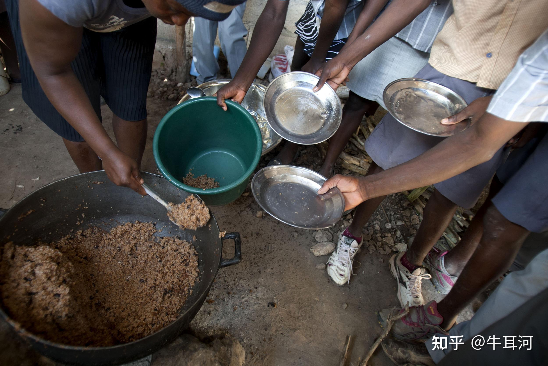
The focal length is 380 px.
- grip width for the white sneaker near (408, 282) (centimetres): 11
- true width of the worn sneaker with laces near (414, 322) (centimetres): 11
- farther object (the metal serving spoon near (158, 198) | the pink and white sneaker near (439, 271)): pink and white sneaker
